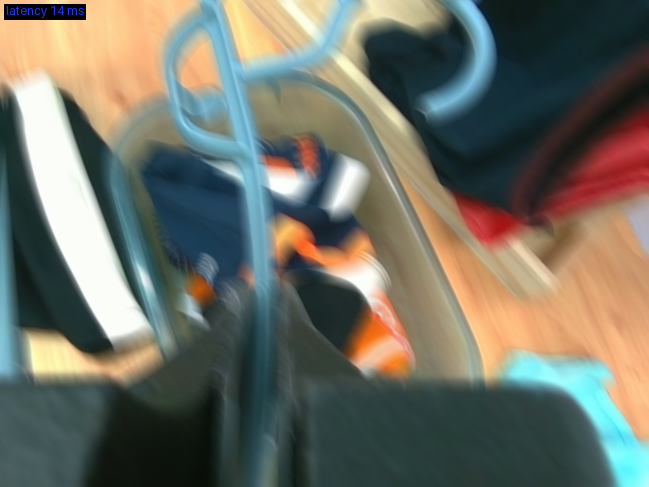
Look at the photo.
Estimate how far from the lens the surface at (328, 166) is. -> about 434 millimeters
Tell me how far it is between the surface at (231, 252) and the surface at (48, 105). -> about 246 millimeters
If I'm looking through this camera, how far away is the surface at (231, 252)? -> about 378 millimeters
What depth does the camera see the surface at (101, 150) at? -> about 460 millimeters
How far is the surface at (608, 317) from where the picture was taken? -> about 589 millimeters
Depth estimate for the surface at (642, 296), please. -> about 616 millimeters
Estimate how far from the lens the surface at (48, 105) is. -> about 442 millimeters
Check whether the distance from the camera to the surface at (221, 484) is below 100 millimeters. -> yes
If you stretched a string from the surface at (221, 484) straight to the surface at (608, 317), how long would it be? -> about 628 millimeters
